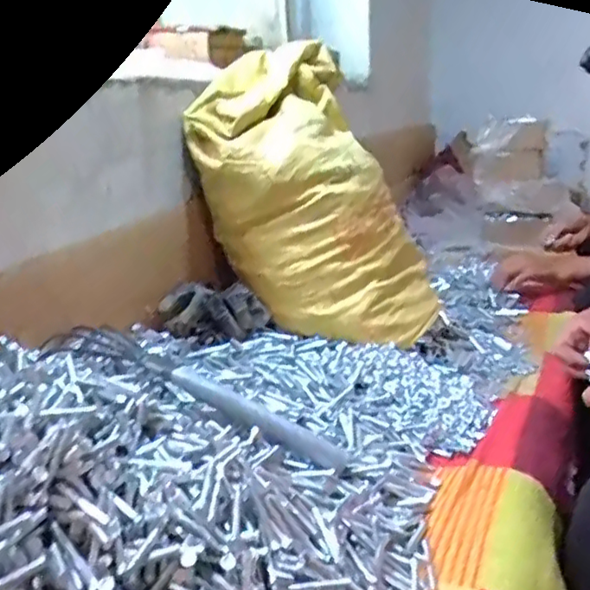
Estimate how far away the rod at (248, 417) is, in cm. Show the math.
Opposite edges: (171, 373), (345, 466)
Real size ≈ 18.6 cm
Apparent size = sqrt((345 - 171)^2 + (466 - 373)^2) = 197 px
Focal length ≈ 620 px
Depth = focal length * real size / apparent size = 620 * 18.6 / 197 = 58.5 cm
